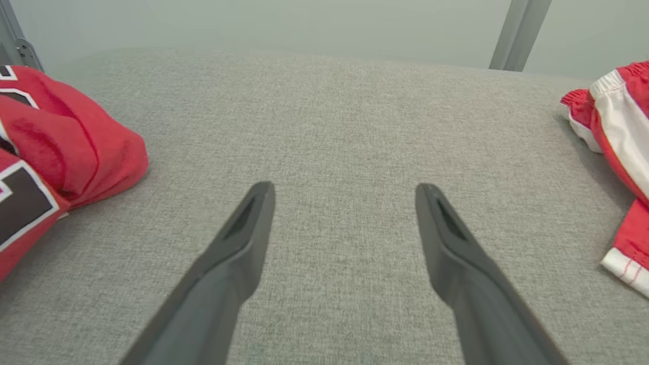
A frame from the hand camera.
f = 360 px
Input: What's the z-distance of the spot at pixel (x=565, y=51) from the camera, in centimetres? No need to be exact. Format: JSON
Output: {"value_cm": 67}
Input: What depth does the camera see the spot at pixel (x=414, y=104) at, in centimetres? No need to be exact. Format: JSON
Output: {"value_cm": 31}
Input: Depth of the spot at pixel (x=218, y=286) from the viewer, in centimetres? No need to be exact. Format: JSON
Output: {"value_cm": 7}
